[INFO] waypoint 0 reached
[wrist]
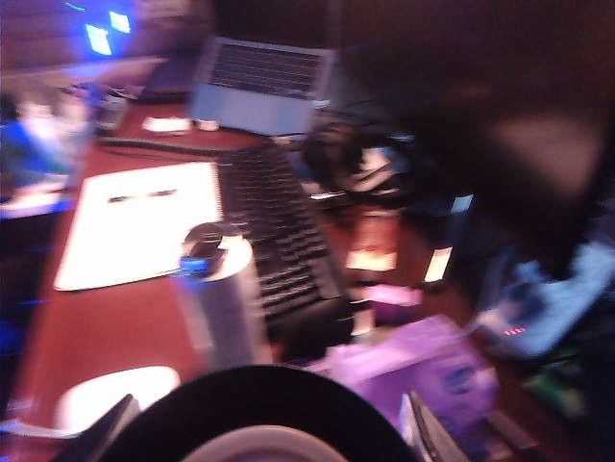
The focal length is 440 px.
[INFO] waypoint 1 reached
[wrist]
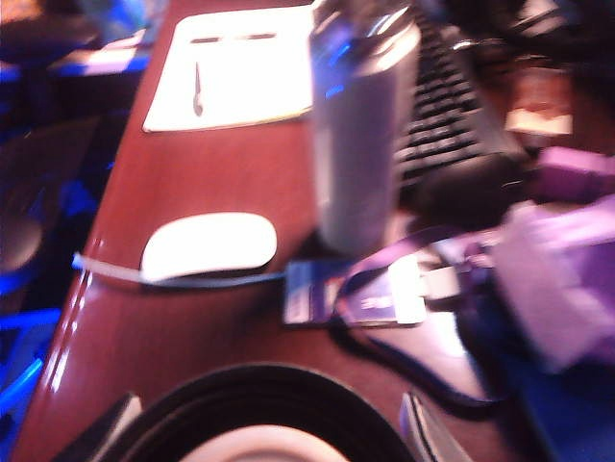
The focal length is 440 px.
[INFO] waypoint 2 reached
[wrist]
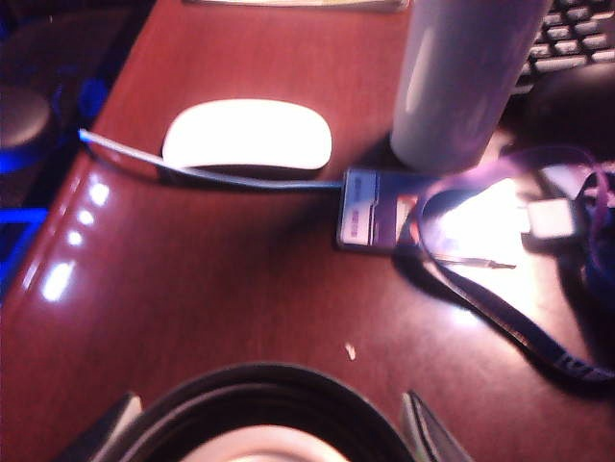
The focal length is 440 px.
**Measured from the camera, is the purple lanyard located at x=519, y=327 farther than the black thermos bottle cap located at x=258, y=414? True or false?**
true

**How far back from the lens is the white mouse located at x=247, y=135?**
29.6 centimetres

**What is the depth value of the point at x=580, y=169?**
27.6 centimetres

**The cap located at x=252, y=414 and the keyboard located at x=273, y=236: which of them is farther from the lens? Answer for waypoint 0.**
the keyboard

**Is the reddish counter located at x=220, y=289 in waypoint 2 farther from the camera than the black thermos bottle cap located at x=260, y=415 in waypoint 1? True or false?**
true

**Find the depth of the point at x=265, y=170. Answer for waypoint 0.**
80.0 centimetres

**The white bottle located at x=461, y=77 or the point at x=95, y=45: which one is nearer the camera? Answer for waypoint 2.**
the white bottle located at x=461, y=77

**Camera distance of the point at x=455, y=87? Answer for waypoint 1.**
47.5 centimetres

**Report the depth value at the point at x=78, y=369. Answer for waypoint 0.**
52.2 centimetres

